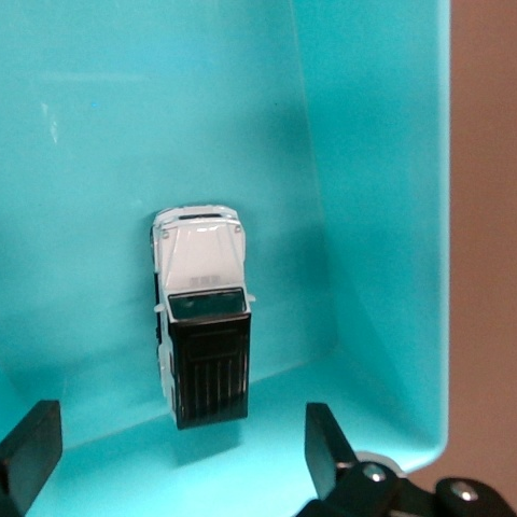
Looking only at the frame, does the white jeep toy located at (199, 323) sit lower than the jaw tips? No
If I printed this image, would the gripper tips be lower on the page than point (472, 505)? No
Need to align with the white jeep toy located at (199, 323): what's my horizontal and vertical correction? Right 0.1 in and up 0.8 in
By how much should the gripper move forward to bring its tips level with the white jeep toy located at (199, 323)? Roughly 2.1 in
